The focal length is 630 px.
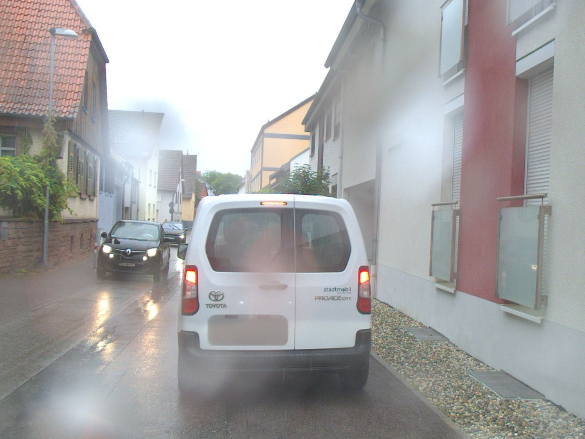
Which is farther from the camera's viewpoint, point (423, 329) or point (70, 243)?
point (70, 243)

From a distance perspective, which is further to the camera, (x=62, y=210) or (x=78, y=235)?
(x=78, y=235)

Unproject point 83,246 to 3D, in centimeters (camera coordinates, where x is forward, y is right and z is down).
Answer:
(2375, -776, 96)

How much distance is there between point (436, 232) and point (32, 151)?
45.5 ft

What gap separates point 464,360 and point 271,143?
47.6 meters

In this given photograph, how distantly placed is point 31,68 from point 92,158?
504 cm

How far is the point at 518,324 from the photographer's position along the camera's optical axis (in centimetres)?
658

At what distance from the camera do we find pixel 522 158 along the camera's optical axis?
22.4 ft

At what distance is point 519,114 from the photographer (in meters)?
6.80

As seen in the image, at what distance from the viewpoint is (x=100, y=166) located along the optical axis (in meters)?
27.6

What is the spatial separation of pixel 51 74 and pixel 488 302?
1424cm

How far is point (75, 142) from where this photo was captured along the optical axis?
21136mm

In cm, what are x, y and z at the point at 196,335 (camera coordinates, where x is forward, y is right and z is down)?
(535, -81, 93)

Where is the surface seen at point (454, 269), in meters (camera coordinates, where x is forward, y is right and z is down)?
(8.39, 2.17, 0.63)

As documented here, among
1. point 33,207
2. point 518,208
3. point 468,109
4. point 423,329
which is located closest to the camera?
point 518,208

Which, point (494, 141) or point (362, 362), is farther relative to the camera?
point (494, 141)

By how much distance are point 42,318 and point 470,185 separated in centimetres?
673

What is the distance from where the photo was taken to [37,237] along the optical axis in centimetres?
1748

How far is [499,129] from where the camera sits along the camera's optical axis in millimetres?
7347

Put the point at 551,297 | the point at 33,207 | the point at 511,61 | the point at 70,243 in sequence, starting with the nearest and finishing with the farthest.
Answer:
the point at 551,297
the point at 511,61
the point at 33,207
the point at 70,243

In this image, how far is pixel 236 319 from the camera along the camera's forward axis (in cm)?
541

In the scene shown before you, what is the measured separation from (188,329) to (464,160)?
16.7ft

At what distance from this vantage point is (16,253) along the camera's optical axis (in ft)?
53.6
